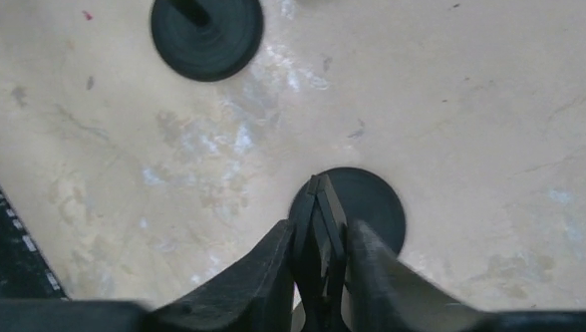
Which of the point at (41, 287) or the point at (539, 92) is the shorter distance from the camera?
The point at (539, 92)
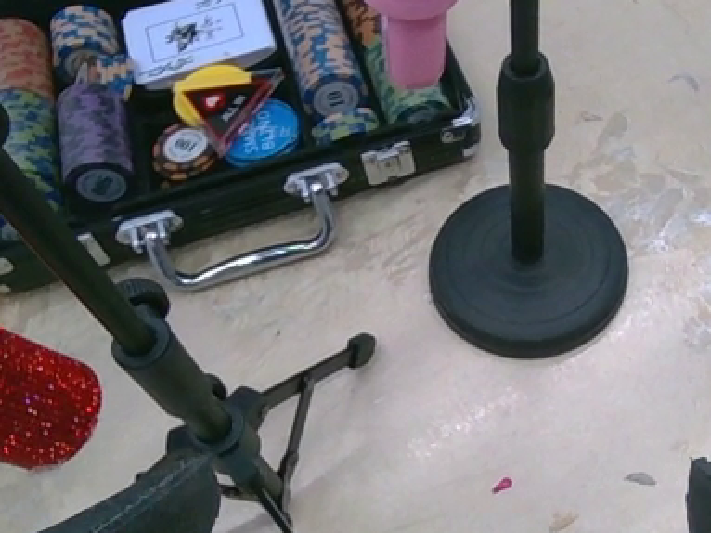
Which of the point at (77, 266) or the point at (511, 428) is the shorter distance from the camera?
The point at (77, 266)
